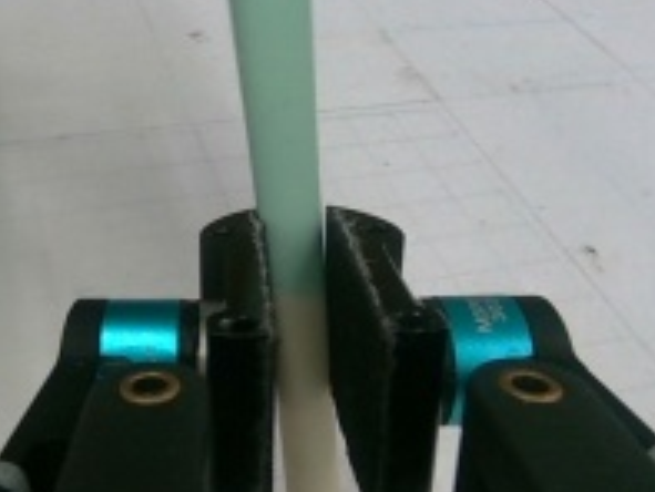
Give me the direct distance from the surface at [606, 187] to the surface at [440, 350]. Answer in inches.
11.3
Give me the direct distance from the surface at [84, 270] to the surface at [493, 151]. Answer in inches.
7.7
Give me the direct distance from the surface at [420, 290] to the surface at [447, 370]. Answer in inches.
7.5
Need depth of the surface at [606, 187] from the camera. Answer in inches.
13.4
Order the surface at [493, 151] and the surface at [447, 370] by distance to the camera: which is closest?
surface at [447, 370]
